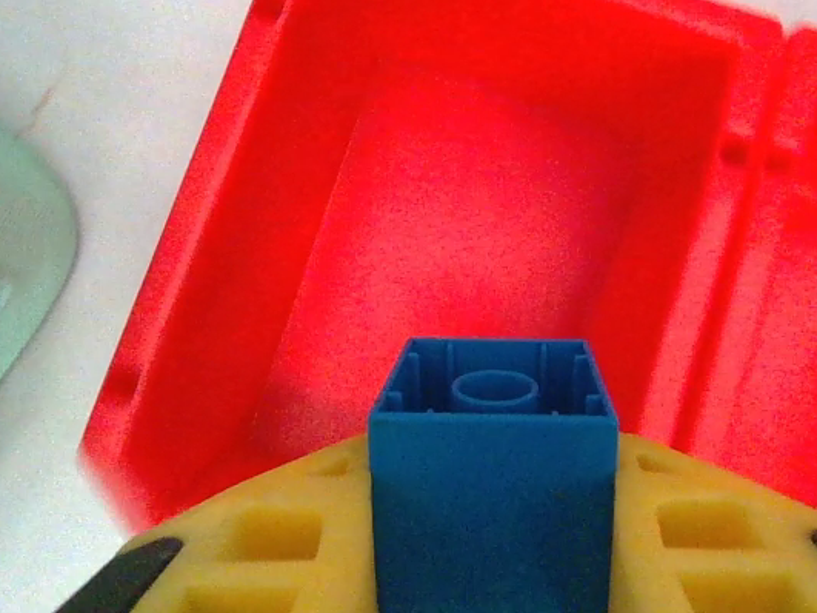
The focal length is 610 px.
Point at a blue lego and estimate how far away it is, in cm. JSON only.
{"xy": [493, 435], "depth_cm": 7.1}
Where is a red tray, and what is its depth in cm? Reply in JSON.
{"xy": [476, 131], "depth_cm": 21.3}
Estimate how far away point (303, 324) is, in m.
0.205
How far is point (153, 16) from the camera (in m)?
0.217
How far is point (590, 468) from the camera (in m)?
0.071
